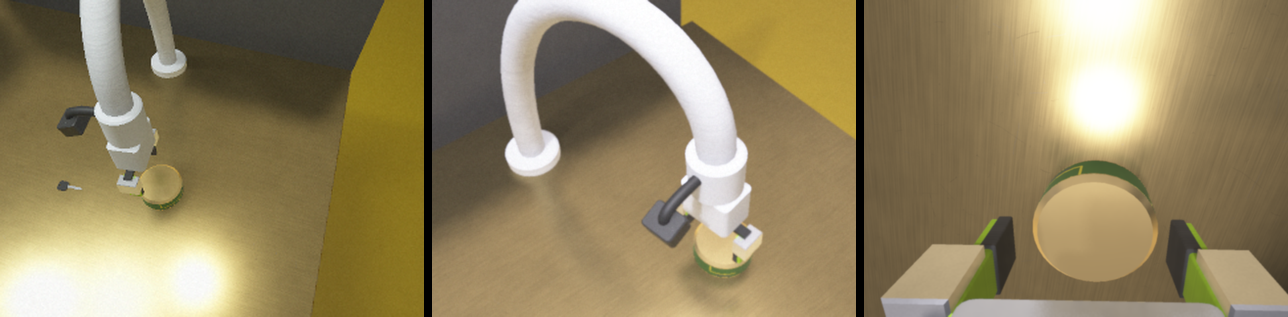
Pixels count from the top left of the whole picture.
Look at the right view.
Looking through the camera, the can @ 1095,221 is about 6.6in away.
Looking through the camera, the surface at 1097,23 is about 6.4in away.
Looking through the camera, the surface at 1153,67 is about 6.6in away.
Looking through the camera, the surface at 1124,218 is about 6.5in away.
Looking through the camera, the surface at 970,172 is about 8.1in away.
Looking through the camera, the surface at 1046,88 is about 7.1in away.
